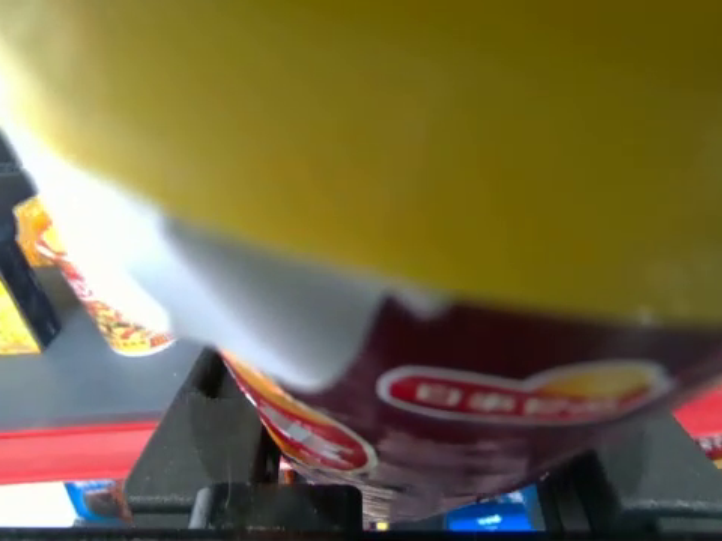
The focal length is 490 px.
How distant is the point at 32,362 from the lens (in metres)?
0.398

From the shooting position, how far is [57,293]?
47.2 centimetres

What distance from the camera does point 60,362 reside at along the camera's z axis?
397 millimetres

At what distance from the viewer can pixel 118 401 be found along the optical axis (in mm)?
361

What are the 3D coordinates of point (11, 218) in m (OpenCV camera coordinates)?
(-0.329, -0.049, 0.475)

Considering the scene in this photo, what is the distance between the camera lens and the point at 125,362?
393mm

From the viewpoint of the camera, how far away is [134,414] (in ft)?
1.158

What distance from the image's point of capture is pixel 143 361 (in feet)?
1.291

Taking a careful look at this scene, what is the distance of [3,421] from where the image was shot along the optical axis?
0.350 m

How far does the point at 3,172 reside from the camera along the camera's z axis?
0.461 m
